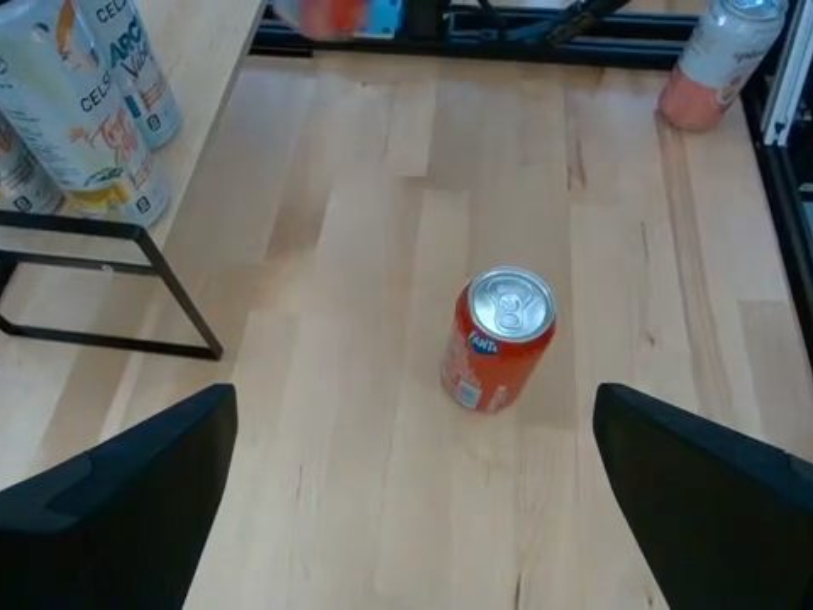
What left-right shift would put the TCP in line with the white can at (21,39)?
A) left: 15.4 cm
B) right: 15.4 cm
Answer: A) left: 15.4 cm
Is the white can at (21,39) beyond where the jaws end up after a 30 cm advance along their pointing direction?
A) No
B) Yes
Answer: A) No
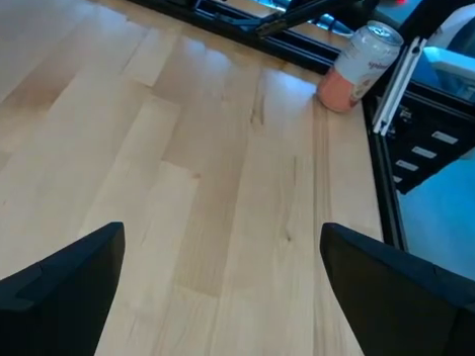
What left-right shift would put the TCP in line with the can at (369,54)?
A) left: 22.7 cm
B) right: 22.7 cm
Answer: B) right: 22.7 cm
Is the can at (369,54) beyond where the jaws end up after a 60 cm advance along their pointing direction?
A) No
B) Yes
Answer: A) No
